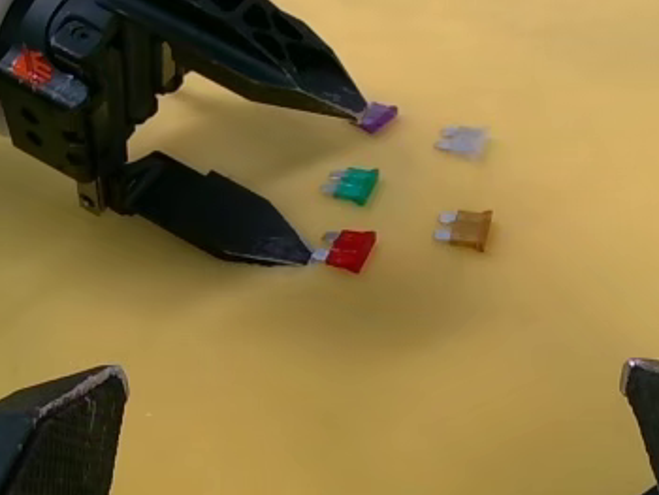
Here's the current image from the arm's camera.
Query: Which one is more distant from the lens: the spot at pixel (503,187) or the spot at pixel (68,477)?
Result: The spot at pixel (503,187)
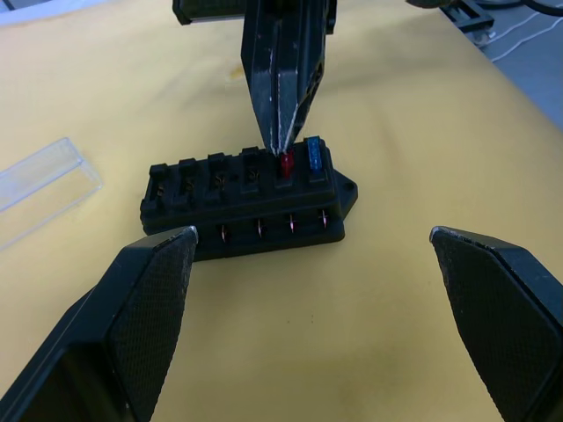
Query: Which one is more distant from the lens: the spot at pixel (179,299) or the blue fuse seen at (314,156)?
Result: The blue fuse seen at (314,156)
